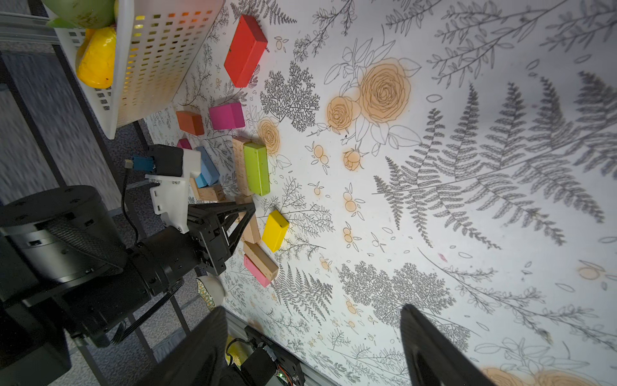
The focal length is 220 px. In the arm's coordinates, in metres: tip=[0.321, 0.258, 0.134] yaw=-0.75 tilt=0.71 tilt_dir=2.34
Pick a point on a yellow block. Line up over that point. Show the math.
Yellow block: pixel (277, 225)
Going straight down, the gripper lands at: (409, 209)
Offset right in the picture ~ -0.153 m
Offset up in the picture ~ -0.070 m
Picture right, in the arm's axes = (cos(yaw), sin(yaw)) = (cos(-0.75), sin(-0.75)) = (0.732, -0.682)
Picture up, in the arm's axes = (-sin(yaw), cos(yaw)) = (0.682, 0.732)
Move = offset right * picture right + offset up * picture up = -0.153 * (0.732, -0.682) + (-0.070) * (0.682, 0.732) = (-0.160, 0.053) m
Target = tip + move = (0.321, 0.258) + (-0.160, 0.053) = (0.161, 0.311) m
Length of the move = sqrt((-0.160)**2 + 0.053**2) = 0.169 m
Lined up to begin with (within 0.02 m)? 0.169 >= 0.02, so no
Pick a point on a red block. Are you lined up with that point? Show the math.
Red block: pixel (249, 42)
Going straight down, the gripper lands at: (409, 209)
Offset right in the picture ~ -0.170 m
Offset up in the picture ~ 0.124 m
Picture right, in the arm's axes = (cos(yaw), sin(yaw)) = (cos(-0.75), sin(-0.75)) = (0.732, -0.682)
Picture up, in the arm's axes = (-sin(yaw), cos(yaw)) = (0.682, 0.732)
Move = offset right * picture right + offset up * picture up = -0.170 * (0.732, -0.682) + 0.124 * (0.682, 0.732) = (-0.040, 0.207) m
Target = tip + move = (0.321, 0.258) + (-0.040, 0.207) = (0.281, 0.465) m
Length of the move = sqrt((-0.040)**2 + 0.207**2) = 0.211 m
Lined up (within 0.02 m)? 0.211 >= 0.02, so no
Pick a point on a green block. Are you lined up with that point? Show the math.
Green block: pixel (255, 154)
Going straight down, the gripper lands at: (409, 209)
Offset right in the picture ~ -0.182 m
Offset up in the picture ~ 0.015 m
Picture right, in the arm's axes = (cos(yaw), sin(yaw)) = (cos(-0.75), sin(-0.75)) = (0.732, -0.682)
Picture up, in the arm's axes = (-sin(yaw), cos(yaw)) = (0.682, 0.732)
Move = offset right * picture right + offset up * picture up = -0.182 * (0.732, -0.682) + 0.015 * (0.682, 0.732) = (-0.123, 0.135) m
Target = tip + move = (0.321, 0.258) + (-0.123, 0.135) = (0.198, 0.393) m
Length of the move = sqrt((-0.123)**2 + 0.135**2) = 0.183 m
Lined up (within 0.02 m)? 0.183 >= 0.02, so no
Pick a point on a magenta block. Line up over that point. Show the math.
Magenta block: pixel (226, 115)
Going straight down, the gripper lands at: (409, 209)
Offset right in the picture ~ -0.236 m
Offset up in the picture ~ 0.055 m
Picture right, in the arm's axes = (cos(yaw), sin(yaw)) = (cos(-0.75), sin(-0.75)) = (0.732, -0.682)
Picture up, in the arm's axes = (-sin(yaw), cos(yaw)) = (0.682, 0.732)
Move = offset right * picture right + offset up * picture up = -0.236 * (0.732, -0.682) + 0.055 * (0.682, 0.732) = (-0.135, 0.201) m
Target = tip + move = (0.321, 0.258) + (-0.135, 0.201) = (0.186, 0.459) m
Length of the move = sqrt((-0.135)**2 + 0.201**2) = 0.242 m
Lined up to begin with (within 0.02 m)? 0.242 >= 0.02, so no
